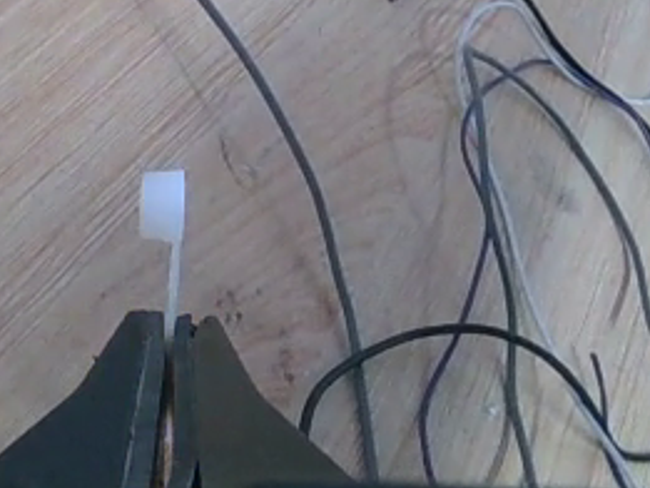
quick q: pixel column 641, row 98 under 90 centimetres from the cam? Yes.
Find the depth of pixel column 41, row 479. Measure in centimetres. The depth is 8.1 centimetres.
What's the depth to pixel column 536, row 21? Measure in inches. The depth is 15.8 inches.
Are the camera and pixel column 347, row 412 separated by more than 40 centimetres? No.
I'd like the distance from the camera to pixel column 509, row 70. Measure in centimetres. The camera is 37.3 centimetres from pixel column 509, row 70.
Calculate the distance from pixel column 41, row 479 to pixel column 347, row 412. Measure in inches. About 6.8 inches apart.
